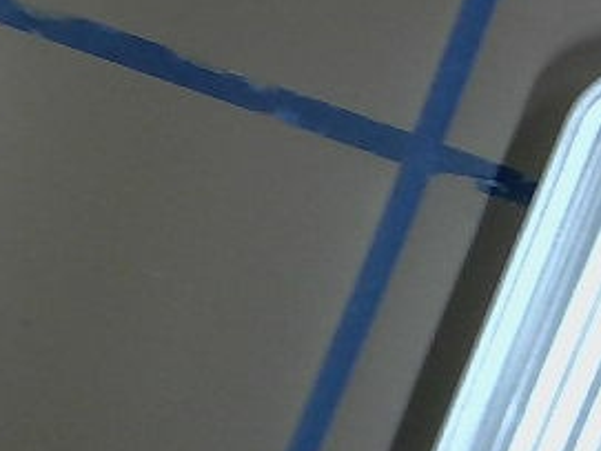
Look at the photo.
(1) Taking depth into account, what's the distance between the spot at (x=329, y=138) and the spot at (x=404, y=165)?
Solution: About 2.4 centimeters apart.
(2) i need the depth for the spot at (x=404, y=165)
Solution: Roughly 31.6 centimeters from the viewpoint.
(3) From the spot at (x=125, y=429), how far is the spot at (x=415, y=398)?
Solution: Best guess: 9.3 centimeters.
